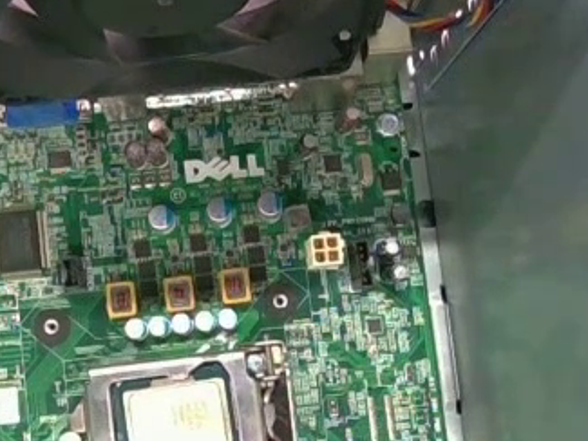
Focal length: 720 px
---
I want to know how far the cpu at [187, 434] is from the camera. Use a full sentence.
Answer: In camera coordinates, the cpu at [187, 434] has a depth of 21.8 cm.
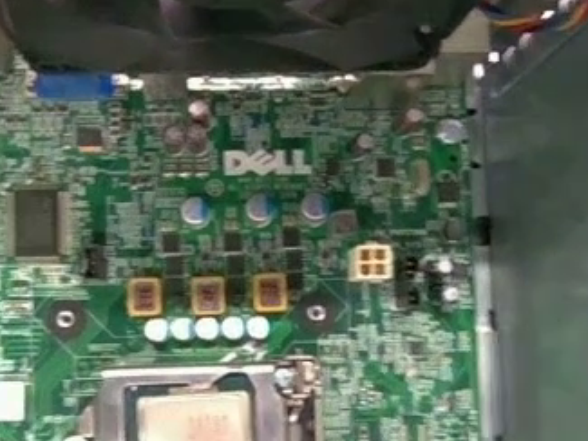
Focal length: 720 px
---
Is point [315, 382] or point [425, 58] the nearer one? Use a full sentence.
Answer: Of point [315, 382] and point [425, 58], nearest the camera position is point [425, 58].
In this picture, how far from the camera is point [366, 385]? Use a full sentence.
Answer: The camera sees point [366, 385] at a depth of 21.5 cm.
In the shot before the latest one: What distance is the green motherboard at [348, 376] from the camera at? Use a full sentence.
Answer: The image puts the green motherboard at [348, 376] at a depth of 23.4 cm.
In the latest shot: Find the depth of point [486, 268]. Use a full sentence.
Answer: The camera is separated from point [486, 268] by 23.4 cm.
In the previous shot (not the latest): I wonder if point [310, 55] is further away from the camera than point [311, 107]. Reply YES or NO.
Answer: NO.
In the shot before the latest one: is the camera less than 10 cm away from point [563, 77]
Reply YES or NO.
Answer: NO.
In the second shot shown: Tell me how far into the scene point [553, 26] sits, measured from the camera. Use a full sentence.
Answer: The camera sees point [553, 26] at a depth of 18.5 cm.
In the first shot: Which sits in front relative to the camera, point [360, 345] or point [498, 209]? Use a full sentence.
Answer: Weighing point [360, 345] against point [498, 209] for camera distance, the nearer is point [498, 209].
